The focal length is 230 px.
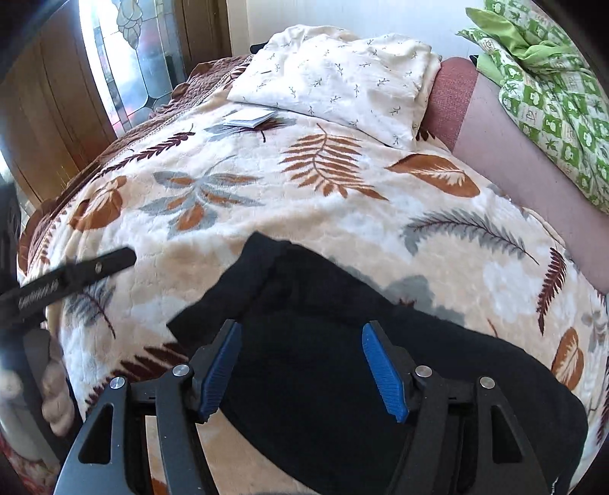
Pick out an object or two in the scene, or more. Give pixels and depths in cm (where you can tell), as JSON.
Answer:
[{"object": "stained-glass door", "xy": [133, 57]}, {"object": "leaf-patterned blanket", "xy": [267, 213], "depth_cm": 24.0}]

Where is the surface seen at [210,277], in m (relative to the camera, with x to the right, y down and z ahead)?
(-0.082, 0.013, 0.201)

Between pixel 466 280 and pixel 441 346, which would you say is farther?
pixel 466 280

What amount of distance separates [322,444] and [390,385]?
0.319ft

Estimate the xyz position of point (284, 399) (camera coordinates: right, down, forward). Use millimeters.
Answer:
(-11, 97, 145)

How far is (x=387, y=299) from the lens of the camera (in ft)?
0.659

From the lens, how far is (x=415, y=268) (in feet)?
0.716

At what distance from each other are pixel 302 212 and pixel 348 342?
0.140m

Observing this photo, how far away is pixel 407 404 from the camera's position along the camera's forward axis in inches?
2.40

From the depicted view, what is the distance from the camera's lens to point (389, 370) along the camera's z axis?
7.9 centimetres

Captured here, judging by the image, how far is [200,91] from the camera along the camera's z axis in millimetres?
425

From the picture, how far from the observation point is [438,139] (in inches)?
14.04

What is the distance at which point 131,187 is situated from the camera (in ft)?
0.839

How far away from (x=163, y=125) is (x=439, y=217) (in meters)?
0.552

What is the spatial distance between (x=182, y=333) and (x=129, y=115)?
0.920 m

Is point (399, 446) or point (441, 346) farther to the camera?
point (441, 346)

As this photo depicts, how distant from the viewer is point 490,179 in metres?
0.329

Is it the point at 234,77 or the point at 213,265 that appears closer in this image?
the point at 213,265
